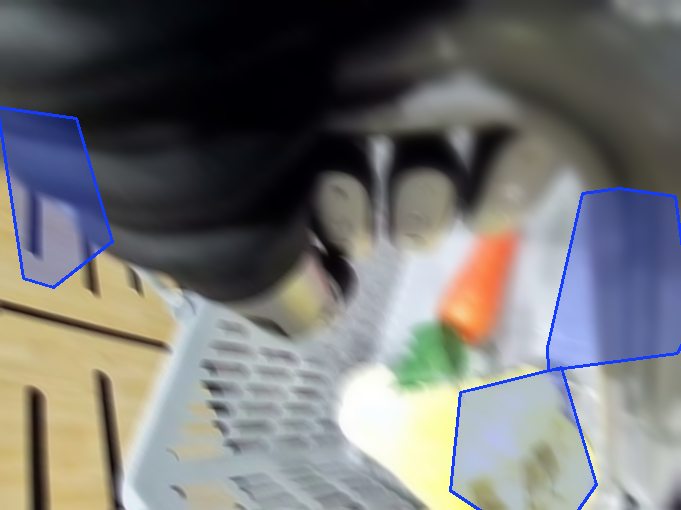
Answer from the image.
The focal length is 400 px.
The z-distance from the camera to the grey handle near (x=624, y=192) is 2 inches.
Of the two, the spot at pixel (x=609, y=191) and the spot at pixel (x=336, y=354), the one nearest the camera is the spot at pixel (x=609, y=191).
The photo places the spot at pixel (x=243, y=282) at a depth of 3 inches.
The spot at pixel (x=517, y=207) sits 4 inches from the camera.
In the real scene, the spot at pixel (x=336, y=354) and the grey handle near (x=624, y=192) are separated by 13 inches, point to point.
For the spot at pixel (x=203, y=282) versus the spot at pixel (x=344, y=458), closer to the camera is the spot at pixel (x=203, y=282).
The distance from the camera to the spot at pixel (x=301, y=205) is 3 inches.
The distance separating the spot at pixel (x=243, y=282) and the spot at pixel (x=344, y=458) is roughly 12 inches.
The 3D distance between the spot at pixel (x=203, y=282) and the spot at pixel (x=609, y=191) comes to 3 inches.
